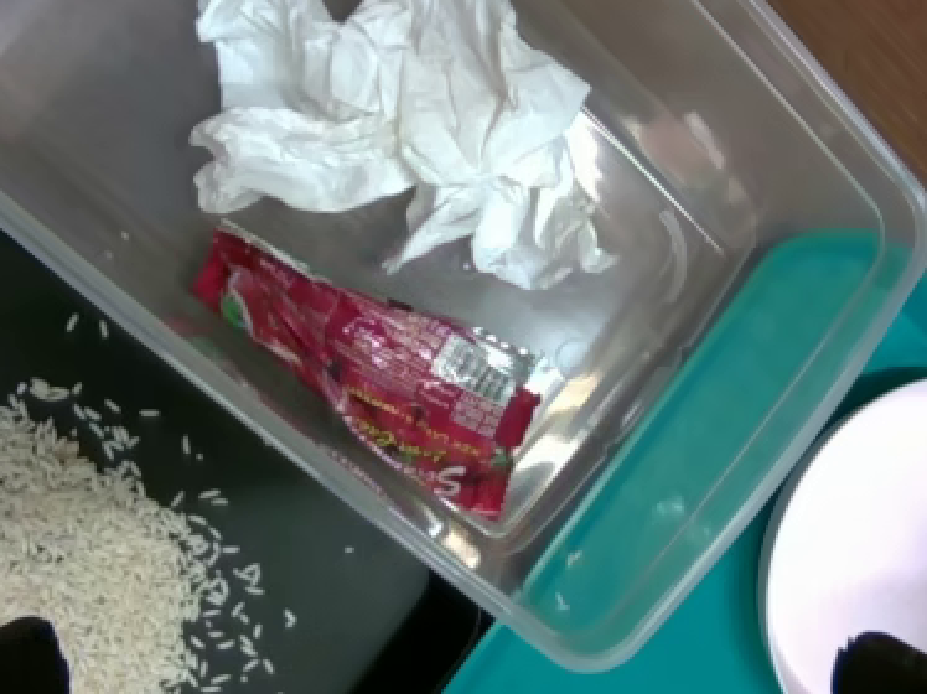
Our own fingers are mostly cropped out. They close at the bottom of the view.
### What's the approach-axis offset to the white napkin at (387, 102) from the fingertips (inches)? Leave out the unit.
8

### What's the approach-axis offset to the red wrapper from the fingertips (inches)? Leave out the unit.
8

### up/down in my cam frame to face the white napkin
up

